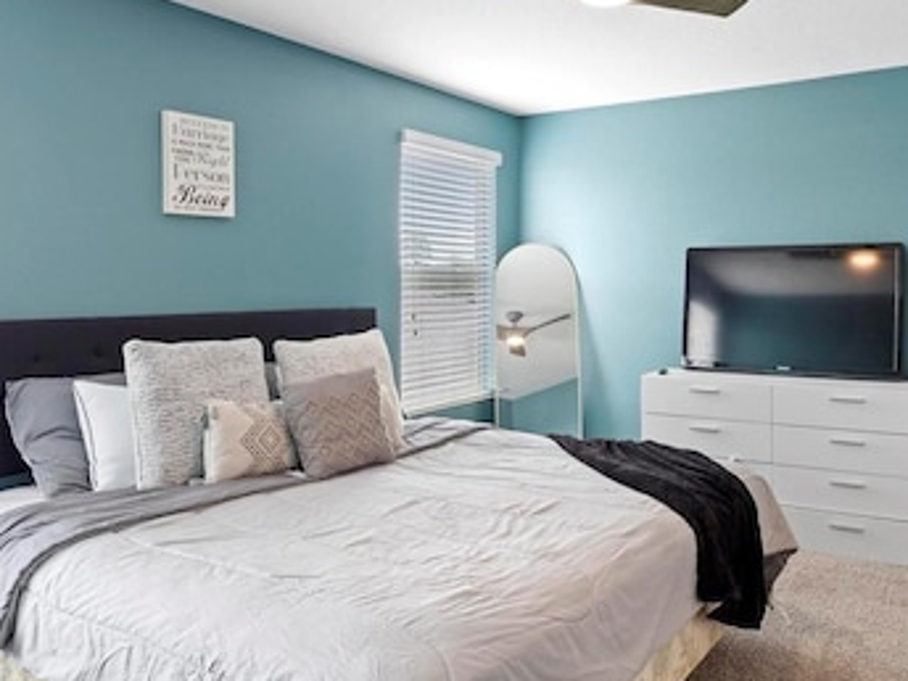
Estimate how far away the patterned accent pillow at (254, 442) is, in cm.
270.1
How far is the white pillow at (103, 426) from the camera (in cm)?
260.5
